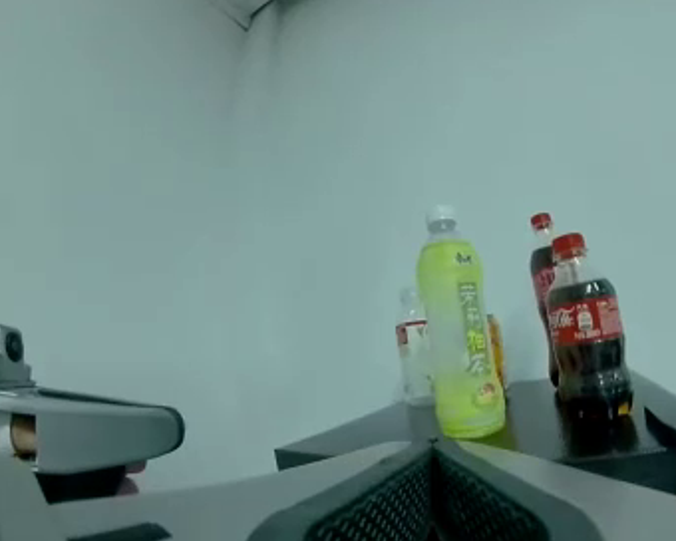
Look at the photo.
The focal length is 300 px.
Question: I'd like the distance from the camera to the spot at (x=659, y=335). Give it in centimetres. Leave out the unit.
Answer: 32.6

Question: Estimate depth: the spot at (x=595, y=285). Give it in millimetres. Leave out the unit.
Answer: 172

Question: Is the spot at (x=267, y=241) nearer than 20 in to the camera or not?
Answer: nope

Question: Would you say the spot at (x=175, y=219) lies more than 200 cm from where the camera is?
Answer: nope

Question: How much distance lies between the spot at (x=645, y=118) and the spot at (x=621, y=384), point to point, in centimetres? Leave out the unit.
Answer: 65.2

